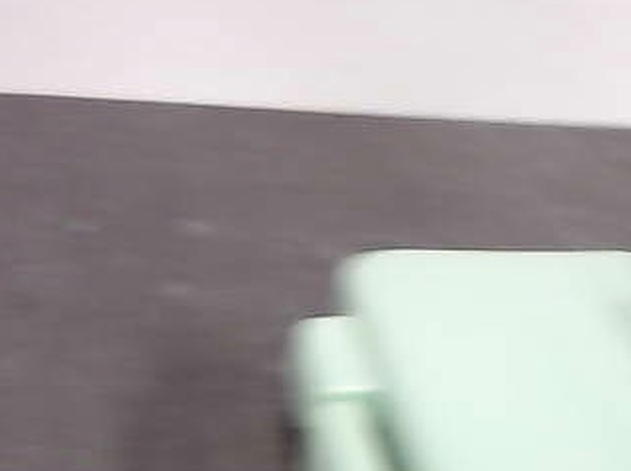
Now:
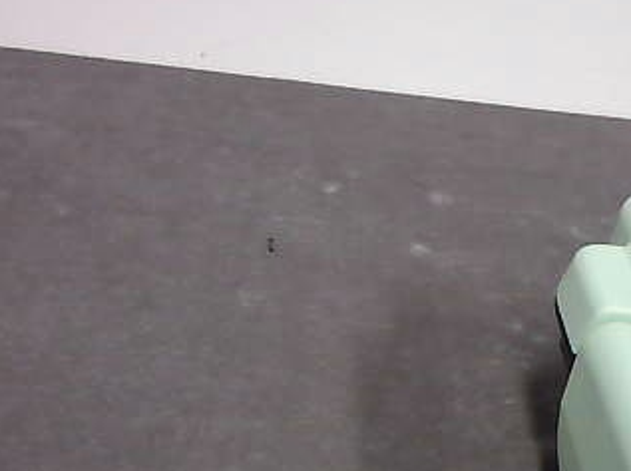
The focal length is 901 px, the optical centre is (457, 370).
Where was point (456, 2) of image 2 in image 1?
[199, 12]
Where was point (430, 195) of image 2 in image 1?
[186, 225]
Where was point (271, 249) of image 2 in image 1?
[23, 307]
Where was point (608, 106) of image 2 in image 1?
[363, 104]
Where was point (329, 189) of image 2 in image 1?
[79, 229]
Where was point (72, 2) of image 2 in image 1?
out of view
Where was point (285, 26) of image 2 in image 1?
[20, 42]
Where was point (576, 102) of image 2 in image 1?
[332, 101]
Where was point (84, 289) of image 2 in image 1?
out of view
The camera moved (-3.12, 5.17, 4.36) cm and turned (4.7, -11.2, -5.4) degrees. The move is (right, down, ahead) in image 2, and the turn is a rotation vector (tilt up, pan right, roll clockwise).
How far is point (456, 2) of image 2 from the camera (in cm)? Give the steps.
Same point in image 1: (199, 12)
Lens distortion: small
Corrected for the turn = (199, 12) rotated by (-4.7, 11.2, 5.4) degrees = (415, 92)
Disparity in y = 92 - 2 = 90 px
Pixels from centre = 92 - 370 = -278 px
Depth = (focal length × move down - pixels from centre × move ahead) / disparity = (901 × 5.17 - (-278) × 4.36) / 90 = (4658.17 - (-1212.08)) / 90 = 5870.25 / 90 = 65.2 cm
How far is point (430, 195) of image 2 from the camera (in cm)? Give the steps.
Same point in image 1: (186, 225)
Lens distortion: small
Corrected for the turn = (186, 225) rotated by (-4.7, 11.2, 5.4) degrees = (382, 288)
Disparity in y = 288 - 195 = 93 px
Pixels from centre = 288 - 370 = -82 px
Depth = (focal length × move down - pixels from centre × move ahead) / disparity = (901 × 5.17 - (-82) × 4.36) / 93 = (4658.17 - (-357.52)) / 93 = 5015.69 / 93 = 53.9 cm
